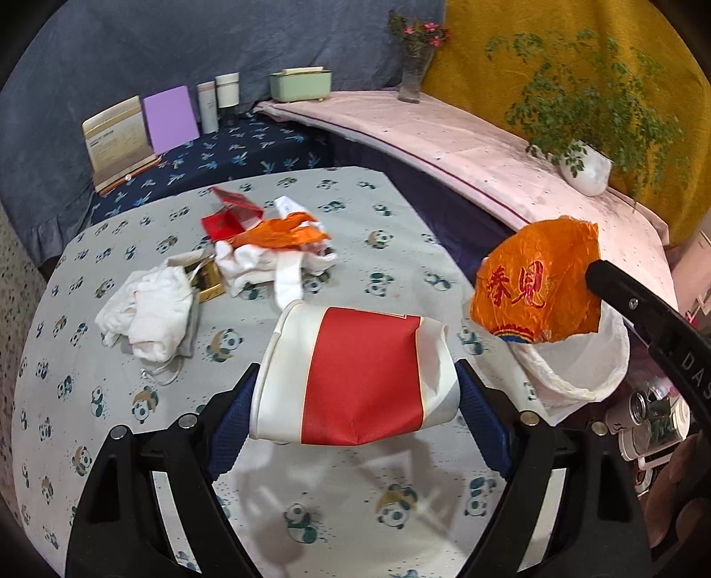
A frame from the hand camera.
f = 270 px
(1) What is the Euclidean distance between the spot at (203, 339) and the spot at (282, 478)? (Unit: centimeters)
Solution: The distance is about 14.4 centimeters.
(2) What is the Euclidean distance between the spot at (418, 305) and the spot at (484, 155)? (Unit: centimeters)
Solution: The distance is about 49.0 centimeters.
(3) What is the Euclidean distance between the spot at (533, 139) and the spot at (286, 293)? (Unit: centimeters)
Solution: The distance is about 70.2 centimeters.
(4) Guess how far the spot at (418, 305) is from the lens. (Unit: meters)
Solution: 0.270 meters or so.
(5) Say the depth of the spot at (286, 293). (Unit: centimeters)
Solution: I'd estimate 23.0 centimeters.
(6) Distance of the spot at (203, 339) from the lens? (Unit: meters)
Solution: 0.227 meters.
